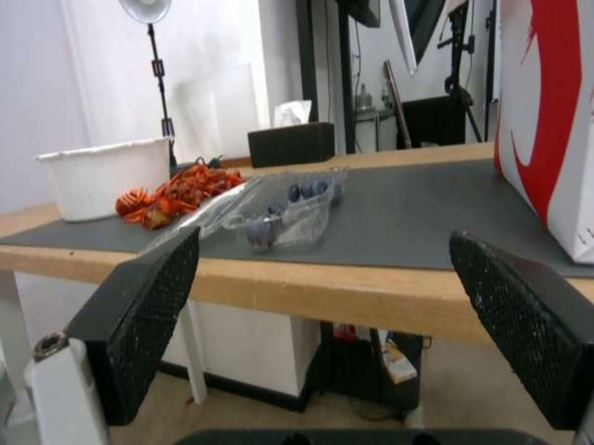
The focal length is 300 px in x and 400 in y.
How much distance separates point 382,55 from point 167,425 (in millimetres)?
2527

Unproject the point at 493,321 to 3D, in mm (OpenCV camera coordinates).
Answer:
(63, 23, 96)

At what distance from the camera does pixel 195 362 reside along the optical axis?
1.269m

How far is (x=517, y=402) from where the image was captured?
3.556ft

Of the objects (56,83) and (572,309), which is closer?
(572,309)

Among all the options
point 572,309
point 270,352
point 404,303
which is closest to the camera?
point 572,309

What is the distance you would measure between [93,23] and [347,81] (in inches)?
43.35

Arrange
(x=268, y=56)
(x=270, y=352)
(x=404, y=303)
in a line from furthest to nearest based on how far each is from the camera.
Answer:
(x=270, y=352) > (x=268, y=56) > (x=404, y=303)

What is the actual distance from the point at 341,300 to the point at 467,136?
2.393 m

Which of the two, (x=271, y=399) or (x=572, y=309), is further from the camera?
(x=271, y=399)

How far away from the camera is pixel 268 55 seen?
1001mm

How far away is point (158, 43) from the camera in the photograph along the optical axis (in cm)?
111.1

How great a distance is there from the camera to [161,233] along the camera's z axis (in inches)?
15.28

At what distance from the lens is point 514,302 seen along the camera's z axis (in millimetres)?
86

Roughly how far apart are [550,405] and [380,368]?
1198mm

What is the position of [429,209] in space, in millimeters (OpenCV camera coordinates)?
(145, -15, 328)

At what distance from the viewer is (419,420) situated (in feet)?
3.413

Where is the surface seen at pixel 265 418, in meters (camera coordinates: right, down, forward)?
(-0.126, 0.559, 1.168)

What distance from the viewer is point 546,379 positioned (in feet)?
0.248

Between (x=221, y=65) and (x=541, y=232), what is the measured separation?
1009 millimetres

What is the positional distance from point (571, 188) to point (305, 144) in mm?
642

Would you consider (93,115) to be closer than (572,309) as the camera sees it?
No

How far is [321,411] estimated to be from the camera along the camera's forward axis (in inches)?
45.79
